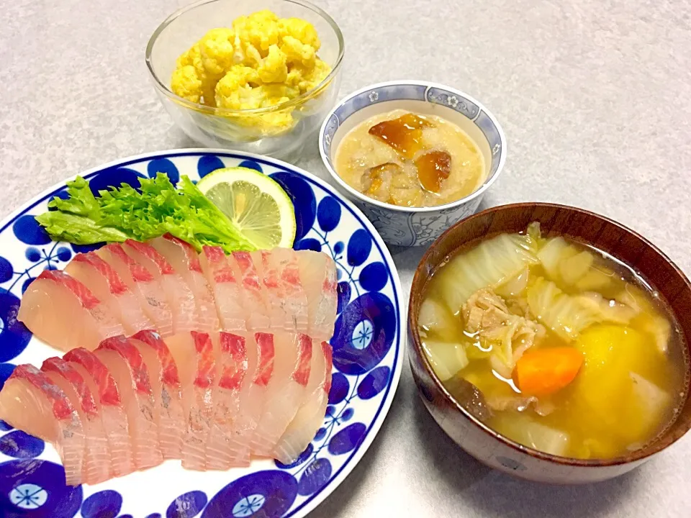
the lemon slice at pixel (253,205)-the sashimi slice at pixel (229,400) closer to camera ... sashimi slice
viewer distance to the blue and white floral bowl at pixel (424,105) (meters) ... 0.44
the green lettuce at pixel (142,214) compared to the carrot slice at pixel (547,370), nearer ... carrot slice
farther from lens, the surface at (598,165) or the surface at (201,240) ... surface at (598,165)
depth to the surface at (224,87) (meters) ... 0.41
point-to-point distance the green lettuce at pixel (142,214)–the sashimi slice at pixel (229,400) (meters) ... 0.12
